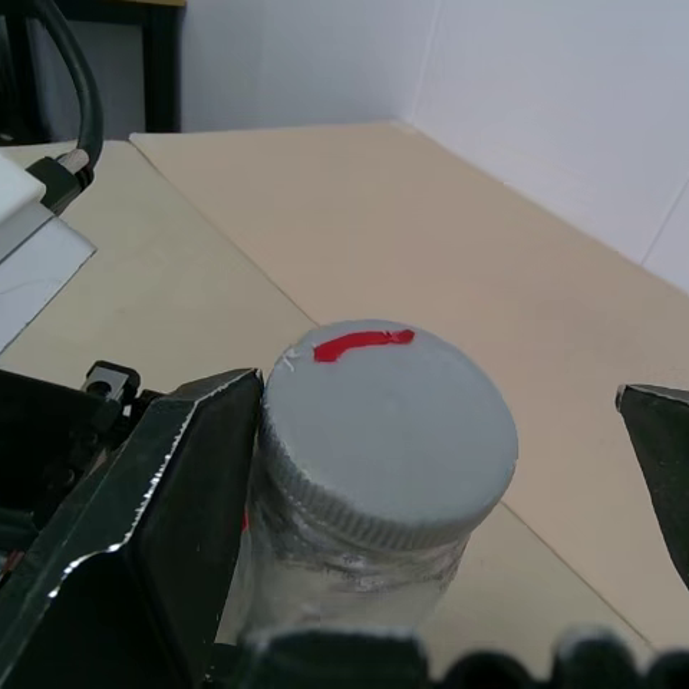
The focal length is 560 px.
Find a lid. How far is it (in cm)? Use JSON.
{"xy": [392, 439], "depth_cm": 8.4}
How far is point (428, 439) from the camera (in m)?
0.087
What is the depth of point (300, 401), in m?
0.086
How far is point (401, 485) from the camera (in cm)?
8.1
